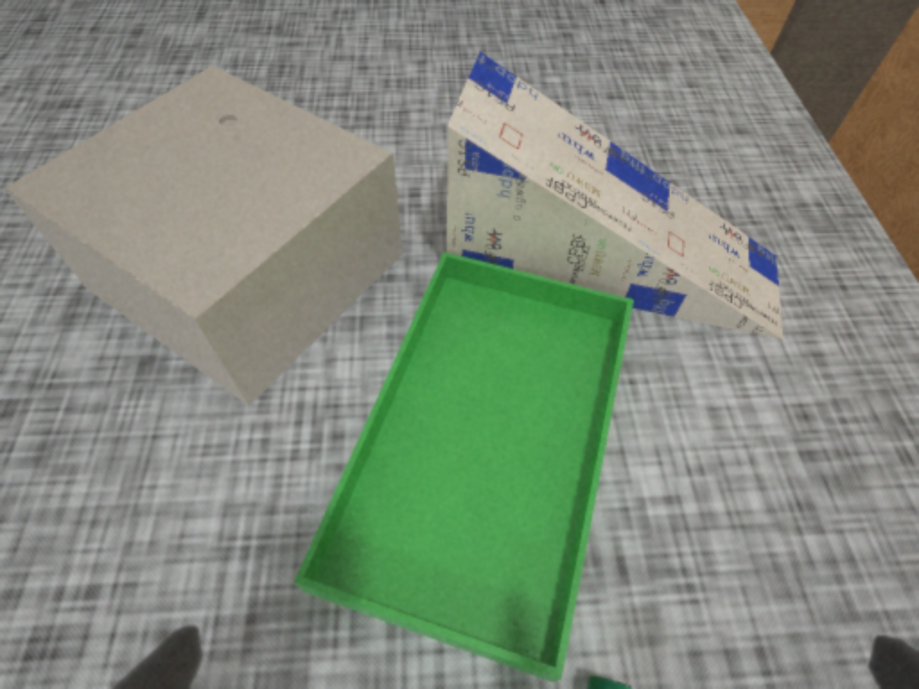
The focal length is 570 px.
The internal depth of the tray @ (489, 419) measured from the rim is 2 cm.
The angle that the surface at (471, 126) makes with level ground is 27°.
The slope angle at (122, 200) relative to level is 0°.
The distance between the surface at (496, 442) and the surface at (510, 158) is 14 cm.
